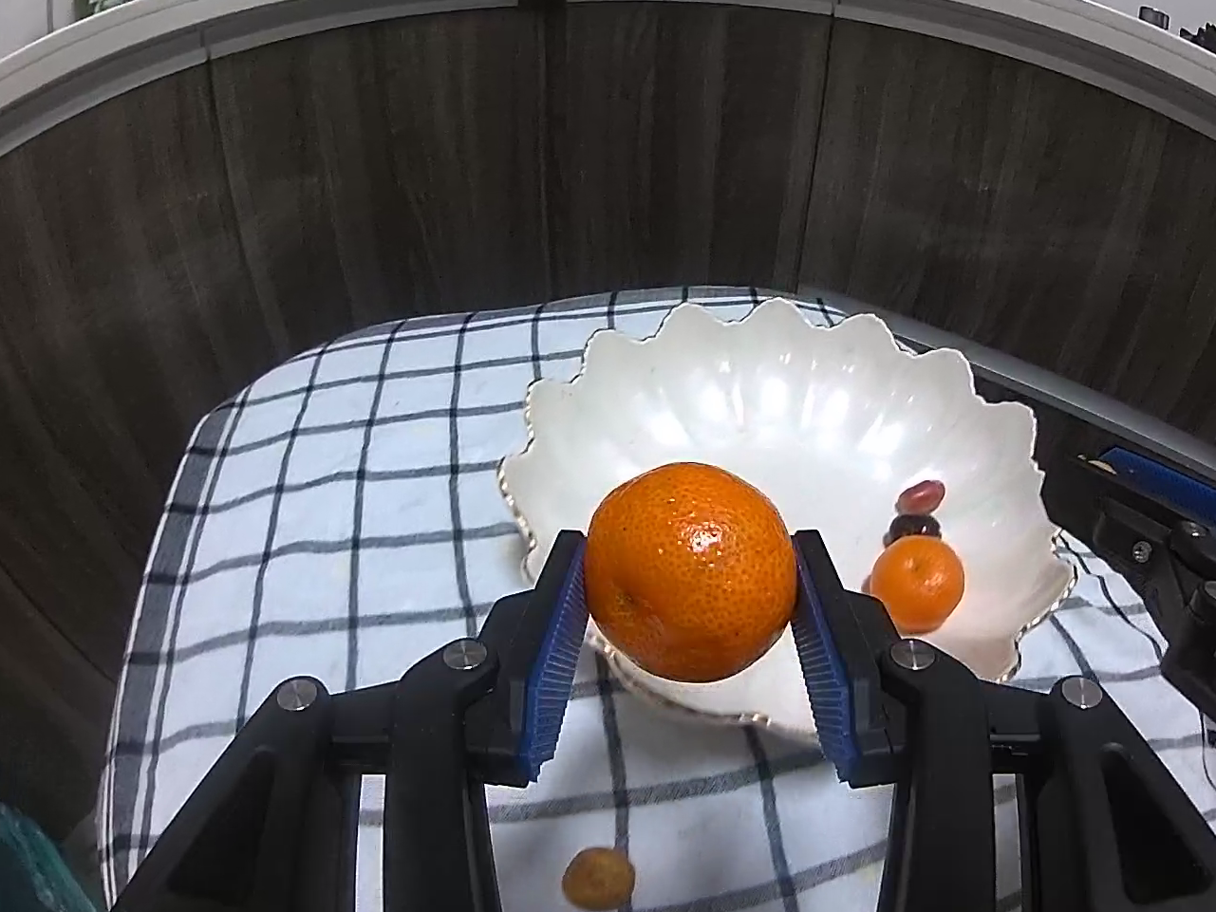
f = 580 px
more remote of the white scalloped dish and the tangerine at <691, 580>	white scalloped dish
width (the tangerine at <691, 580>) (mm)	39
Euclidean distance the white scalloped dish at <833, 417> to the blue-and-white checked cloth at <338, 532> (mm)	312
